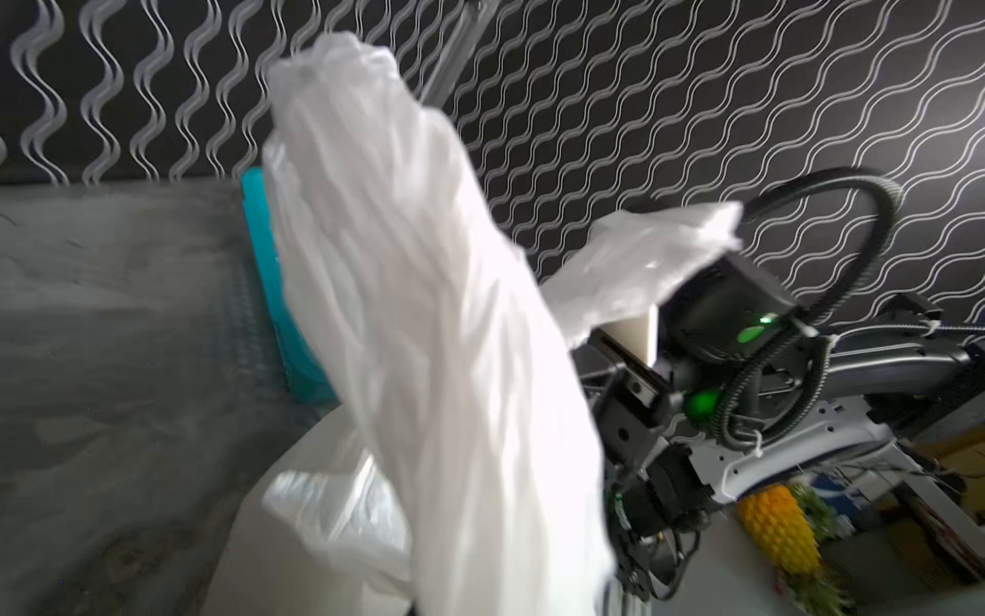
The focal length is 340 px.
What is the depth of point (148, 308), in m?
0.326
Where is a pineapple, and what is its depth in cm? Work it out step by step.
Location: (771, 514)
Opposite edges: (757, 546), (806, 519)
Apparent span = sqrt((806 - 757)**2 + (546 - 519)**2) = 56 px
Actual span ~ 10.6 cm
Distance from the camera = focal length * actual span / apparent span = 340 * 10.6 / 56 = 64.4 cm
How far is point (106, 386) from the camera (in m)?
0.274
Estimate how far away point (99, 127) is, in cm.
35.5
